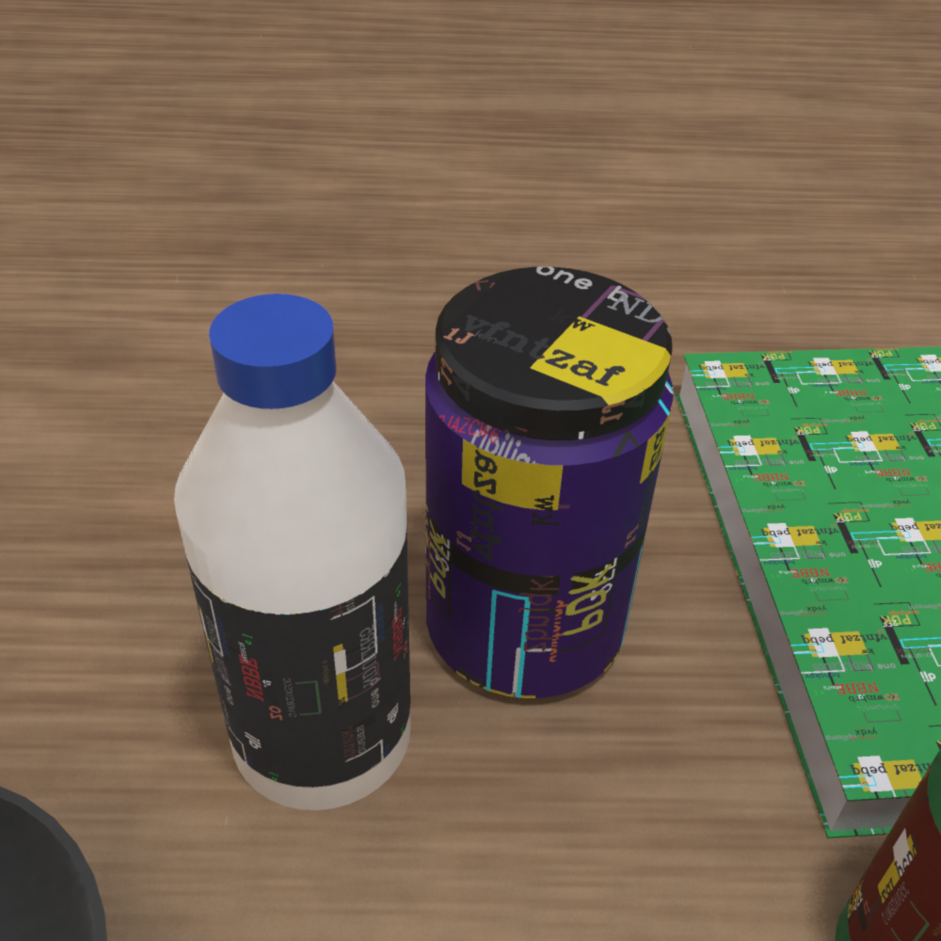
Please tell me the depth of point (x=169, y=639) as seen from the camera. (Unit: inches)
Roughly 16.0 inches from the viewpoint.

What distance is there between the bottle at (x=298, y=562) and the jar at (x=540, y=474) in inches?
I get 3.0 inches.

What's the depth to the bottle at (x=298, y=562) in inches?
Roughly 10.8 inches from the viewpoint.

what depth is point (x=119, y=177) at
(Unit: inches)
It's about 26.1 inches away.

